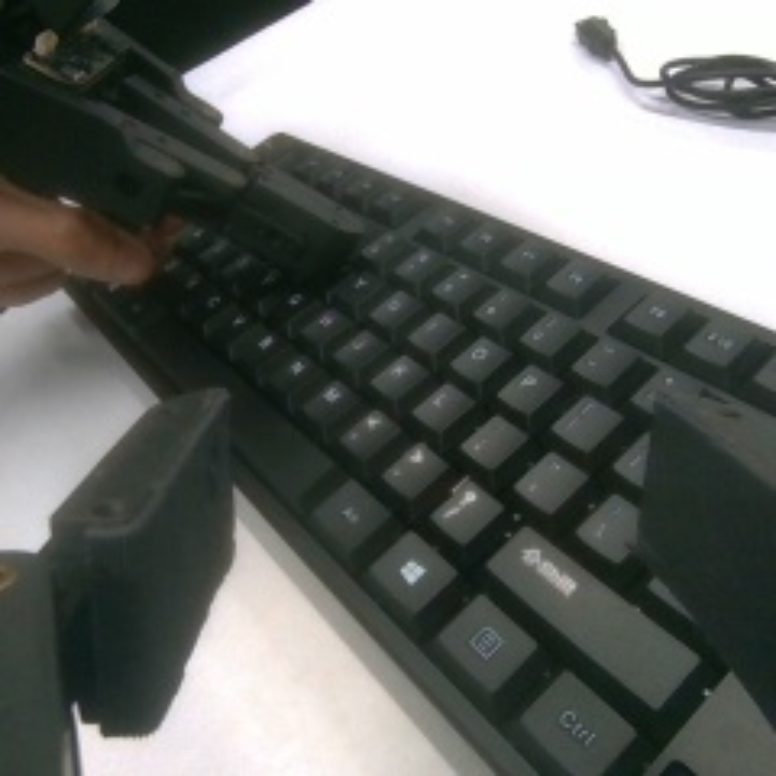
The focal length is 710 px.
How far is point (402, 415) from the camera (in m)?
0.199
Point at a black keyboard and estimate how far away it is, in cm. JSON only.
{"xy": [444, 383], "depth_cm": 20.4}
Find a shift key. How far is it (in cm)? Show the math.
Location: (625, 651)
Endpoints: (496, 554), (673, 690)
Span in the image = sqrt((673 - 496)^2 + (690 - 554)^2) = 223 px
True span ≈ 4.4 cm
Distance from the camera = focal length * true span / span in the image = 710 * 4.4 / 223 = 14.0 cm
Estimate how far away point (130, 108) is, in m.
0.233
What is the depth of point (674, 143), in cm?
28.6
